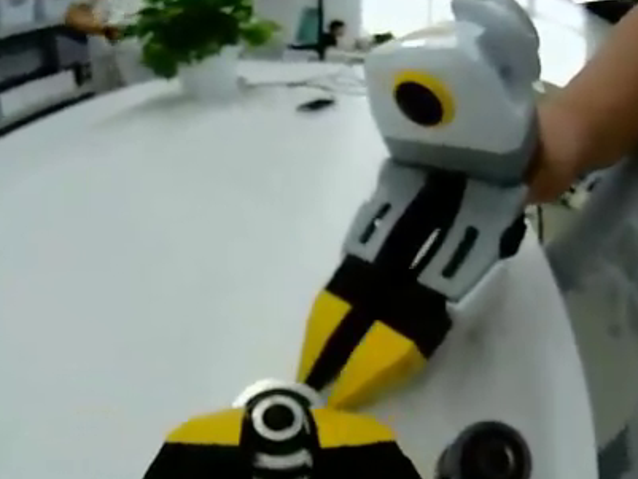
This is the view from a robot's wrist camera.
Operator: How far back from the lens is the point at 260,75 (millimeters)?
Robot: 1060
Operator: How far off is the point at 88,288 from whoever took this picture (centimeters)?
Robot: 18.8
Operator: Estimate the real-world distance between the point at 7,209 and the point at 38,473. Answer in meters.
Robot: 0.348
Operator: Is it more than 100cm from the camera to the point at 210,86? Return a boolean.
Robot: false
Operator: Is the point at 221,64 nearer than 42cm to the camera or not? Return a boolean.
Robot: false
